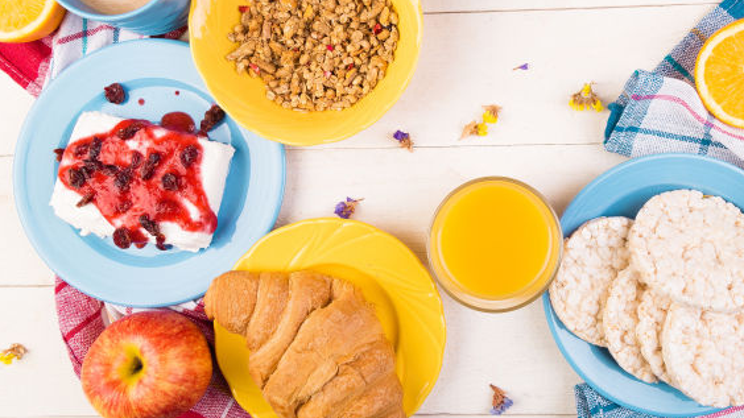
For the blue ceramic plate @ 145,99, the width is 16.4 centimeters.
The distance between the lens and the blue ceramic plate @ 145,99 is 52.0 centimeters.
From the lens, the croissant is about 45.9 centimeters away.
